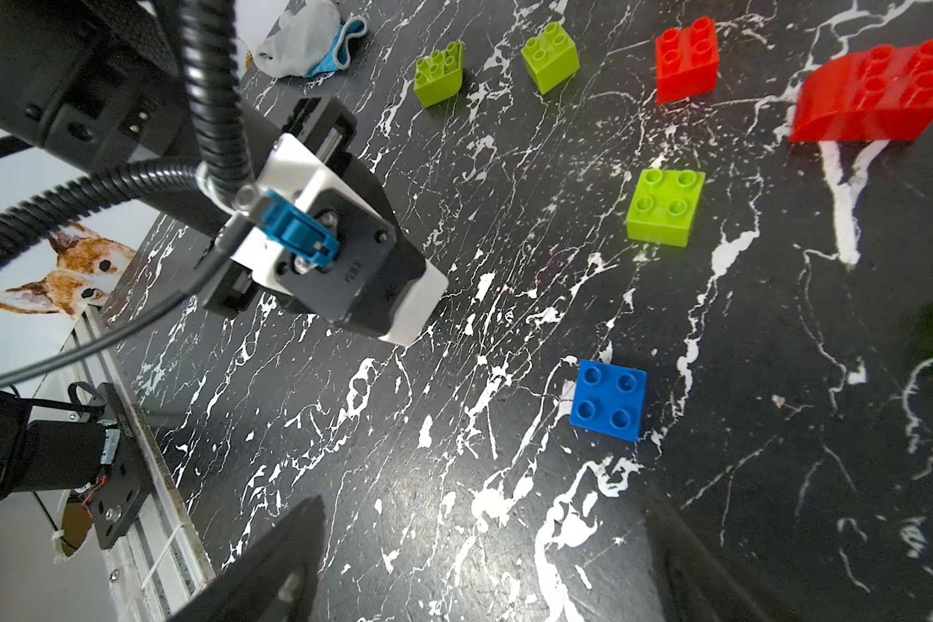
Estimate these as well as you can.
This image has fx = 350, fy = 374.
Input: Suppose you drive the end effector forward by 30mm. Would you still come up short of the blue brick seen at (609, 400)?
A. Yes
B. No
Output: A
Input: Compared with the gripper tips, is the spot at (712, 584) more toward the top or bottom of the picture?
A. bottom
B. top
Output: A
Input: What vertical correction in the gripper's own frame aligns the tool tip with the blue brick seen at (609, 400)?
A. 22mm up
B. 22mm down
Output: B
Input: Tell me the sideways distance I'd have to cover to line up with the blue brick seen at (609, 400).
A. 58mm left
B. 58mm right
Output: B
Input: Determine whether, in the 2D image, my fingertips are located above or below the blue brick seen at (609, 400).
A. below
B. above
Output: A
